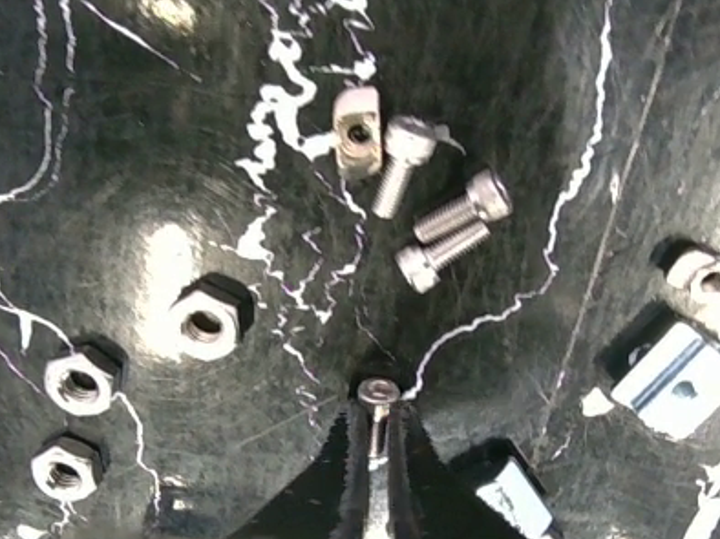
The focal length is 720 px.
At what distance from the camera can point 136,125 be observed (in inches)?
5.11

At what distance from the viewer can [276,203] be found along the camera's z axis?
13.3 cm

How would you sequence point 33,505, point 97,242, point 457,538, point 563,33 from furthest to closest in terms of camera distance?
1. point 33,505
2. point 97,242
3. point 563,33
4. point 457,538

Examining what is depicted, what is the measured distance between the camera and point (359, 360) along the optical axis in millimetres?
145

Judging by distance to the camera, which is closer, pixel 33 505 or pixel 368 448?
pixel 368 448

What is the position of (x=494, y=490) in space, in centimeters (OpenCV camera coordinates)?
(2.8, 4.6, 14.6)

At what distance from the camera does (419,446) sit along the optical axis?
11.7cm

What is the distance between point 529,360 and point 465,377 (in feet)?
0.044

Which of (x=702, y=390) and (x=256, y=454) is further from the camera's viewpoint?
(x=256, y=454)

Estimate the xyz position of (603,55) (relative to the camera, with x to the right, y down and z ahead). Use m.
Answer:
(0.040, -0.035, 0.119)

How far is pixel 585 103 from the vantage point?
122 mm

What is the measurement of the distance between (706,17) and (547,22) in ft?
0.083

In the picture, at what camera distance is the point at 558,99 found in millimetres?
122

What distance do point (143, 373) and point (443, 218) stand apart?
0.071 meters

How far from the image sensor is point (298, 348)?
0.144 meters

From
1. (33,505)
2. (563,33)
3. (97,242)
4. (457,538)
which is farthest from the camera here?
(33,505)

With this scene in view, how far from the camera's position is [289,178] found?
5.16 inches

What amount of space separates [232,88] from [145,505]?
0.321 feet

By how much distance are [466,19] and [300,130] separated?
33 mm

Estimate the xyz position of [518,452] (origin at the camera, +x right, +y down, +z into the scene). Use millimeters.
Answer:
(34, 39, 151)

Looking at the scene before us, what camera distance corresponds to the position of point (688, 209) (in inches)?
5.01

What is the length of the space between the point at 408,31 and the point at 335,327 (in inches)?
2.22
